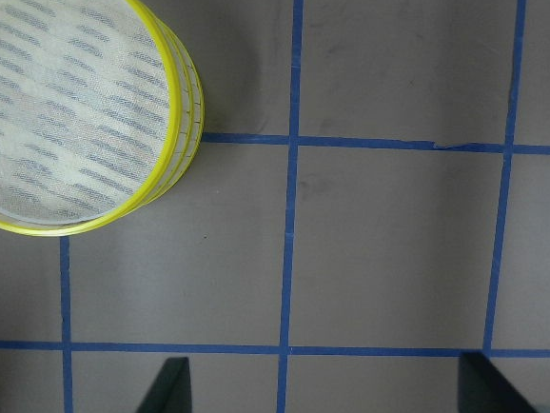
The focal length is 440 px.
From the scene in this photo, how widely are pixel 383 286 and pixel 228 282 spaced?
17.3 cm

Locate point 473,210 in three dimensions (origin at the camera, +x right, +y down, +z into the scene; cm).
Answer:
(22.0, 0.5, 48.1)

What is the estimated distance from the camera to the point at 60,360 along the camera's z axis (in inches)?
19.94

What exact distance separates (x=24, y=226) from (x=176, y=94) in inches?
6.21

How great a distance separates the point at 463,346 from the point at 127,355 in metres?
0.386

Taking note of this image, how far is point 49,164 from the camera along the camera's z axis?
383 millimetres

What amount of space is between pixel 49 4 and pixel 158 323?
13.03 inches

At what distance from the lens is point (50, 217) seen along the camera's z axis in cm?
38.1

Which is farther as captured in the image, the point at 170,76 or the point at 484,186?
the point at 484,186

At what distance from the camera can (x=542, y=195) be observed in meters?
0.478

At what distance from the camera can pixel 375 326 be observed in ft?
1.645

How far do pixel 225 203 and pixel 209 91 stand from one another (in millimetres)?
119

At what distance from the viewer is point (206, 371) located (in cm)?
50.9

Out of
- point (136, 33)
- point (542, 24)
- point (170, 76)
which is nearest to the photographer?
point (170, 76)

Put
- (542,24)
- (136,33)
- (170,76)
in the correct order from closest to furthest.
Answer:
(170,76) → (136,33) → (542,24)

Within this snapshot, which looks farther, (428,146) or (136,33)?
(428,146)

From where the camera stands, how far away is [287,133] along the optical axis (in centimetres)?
46.7

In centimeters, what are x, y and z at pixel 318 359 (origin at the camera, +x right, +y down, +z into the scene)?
(5.0, 17.6, 50.7)

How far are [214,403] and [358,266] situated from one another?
0.230 metres

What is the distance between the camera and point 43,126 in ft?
1.243

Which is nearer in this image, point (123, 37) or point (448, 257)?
point (123, 37)

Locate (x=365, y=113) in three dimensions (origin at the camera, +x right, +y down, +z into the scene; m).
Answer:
(0.097, -0.099, 0.464)

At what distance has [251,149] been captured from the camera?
47.0 centimetres
